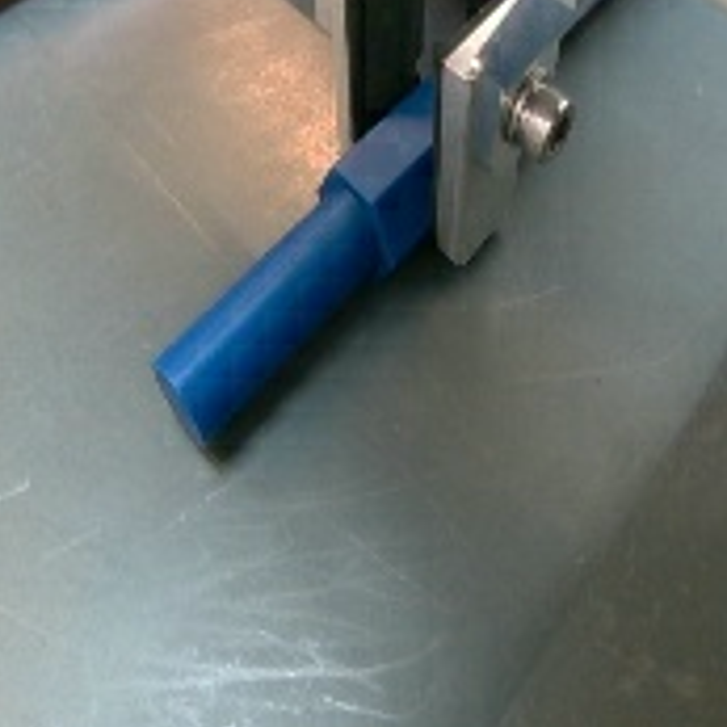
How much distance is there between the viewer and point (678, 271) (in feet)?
0.47

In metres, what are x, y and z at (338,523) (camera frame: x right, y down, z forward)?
(-0.005, 0.022, 0.122)

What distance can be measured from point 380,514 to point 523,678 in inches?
1.27

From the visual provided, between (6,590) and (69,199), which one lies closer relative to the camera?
(6,590)

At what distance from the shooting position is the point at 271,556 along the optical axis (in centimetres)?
11.9

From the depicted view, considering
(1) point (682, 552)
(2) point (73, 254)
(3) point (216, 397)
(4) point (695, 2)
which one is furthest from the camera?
(4) point (695, 2)

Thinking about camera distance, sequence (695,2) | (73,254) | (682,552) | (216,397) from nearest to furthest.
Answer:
(682,552) → (216,397) → (73,254) → (695,2)

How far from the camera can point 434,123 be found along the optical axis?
12.7 cm

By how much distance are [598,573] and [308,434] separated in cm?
5.6

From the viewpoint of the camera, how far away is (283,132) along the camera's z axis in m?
0.17

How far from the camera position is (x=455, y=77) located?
0.12 metres

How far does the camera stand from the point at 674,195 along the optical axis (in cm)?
15.4

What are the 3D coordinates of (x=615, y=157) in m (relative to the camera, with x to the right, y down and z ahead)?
(0.063, -0.039, 0.159)

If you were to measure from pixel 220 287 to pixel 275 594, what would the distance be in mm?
53

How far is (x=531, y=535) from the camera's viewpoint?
0.393ft

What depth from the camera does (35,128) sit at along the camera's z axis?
0.547 feet

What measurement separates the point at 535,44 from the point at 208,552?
9.2cm

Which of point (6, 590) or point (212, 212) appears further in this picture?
point (212, 212)

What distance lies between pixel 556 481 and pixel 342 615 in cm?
4.4

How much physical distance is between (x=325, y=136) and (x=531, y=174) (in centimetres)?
5.2

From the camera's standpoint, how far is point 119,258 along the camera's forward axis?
148 millimetres

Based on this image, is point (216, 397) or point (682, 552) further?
point (216, 397)

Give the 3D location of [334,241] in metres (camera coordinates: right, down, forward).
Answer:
(-0.006, -0.019, 0.136)
